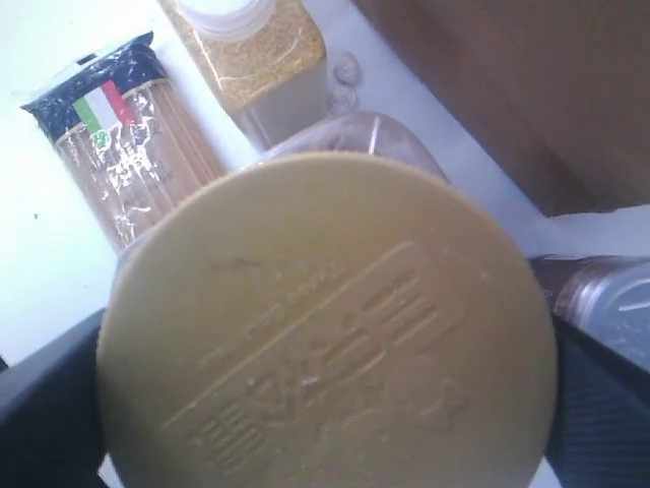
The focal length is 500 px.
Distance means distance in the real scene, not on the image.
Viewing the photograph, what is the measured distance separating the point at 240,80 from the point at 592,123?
0.14 metres

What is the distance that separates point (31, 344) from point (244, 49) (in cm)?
26.8

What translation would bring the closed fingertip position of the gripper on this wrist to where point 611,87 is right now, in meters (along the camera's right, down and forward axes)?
(0.093, -0.074, 0.041)

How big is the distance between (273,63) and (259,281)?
0.17m

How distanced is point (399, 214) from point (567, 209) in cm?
27.1

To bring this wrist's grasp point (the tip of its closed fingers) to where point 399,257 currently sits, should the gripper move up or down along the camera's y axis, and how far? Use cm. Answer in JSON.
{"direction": "up", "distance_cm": 2.6}

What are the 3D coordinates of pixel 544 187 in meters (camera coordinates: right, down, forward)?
(0.133, -0.020, 0.303)

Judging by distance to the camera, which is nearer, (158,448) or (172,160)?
(158,448)

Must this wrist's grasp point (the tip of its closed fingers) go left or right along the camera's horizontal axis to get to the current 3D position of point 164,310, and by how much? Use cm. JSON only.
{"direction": "left", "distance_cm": 2.3}

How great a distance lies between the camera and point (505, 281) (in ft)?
0.26

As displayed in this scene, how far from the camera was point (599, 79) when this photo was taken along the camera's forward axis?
0.16 meters

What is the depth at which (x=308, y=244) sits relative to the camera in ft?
0.25

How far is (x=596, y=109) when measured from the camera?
0.590 ft

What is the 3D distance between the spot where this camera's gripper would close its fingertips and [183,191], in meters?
0.25

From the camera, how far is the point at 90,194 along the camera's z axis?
13.56 inches

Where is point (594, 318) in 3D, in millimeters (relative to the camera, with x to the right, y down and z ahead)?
(122, 44, 228)

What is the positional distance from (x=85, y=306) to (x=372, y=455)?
0.34 m

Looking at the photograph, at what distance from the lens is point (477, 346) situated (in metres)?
0.08

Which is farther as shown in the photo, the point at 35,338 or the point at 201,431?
the point at 35,338

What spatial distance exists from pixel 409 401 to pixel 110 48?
1.181 ft

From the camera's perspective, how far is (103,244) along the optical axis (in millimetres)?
357

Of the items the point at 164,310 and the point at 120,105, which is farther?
the point at 120,105

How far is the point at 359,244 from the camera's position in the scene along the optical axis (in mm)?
75

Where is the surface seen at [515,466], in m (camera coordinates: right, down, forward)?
(0.030, 0.039, 0.080)

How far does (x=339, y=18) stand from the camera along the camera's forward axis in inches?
14.27
